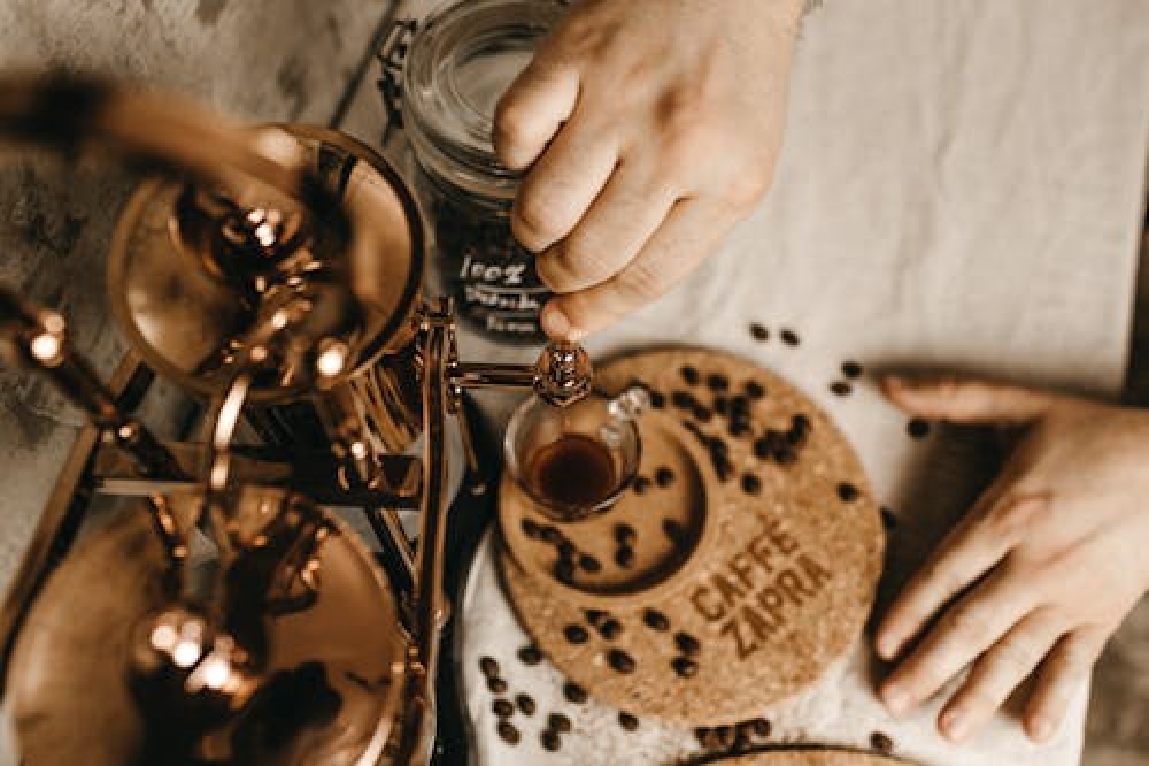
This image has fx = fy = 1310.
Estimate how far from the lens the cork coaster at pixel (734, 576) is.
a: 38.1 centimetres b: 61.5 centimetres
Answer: b
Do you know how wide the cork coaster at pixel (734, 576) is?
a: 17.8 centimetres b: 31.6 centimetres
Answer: a
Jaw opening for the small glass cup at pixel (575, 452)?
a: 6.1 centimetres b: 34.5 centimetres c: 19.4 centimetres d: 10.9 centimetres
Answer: a
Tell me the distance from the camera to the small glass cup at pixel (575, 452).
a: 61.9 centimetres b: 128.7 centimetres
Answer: a
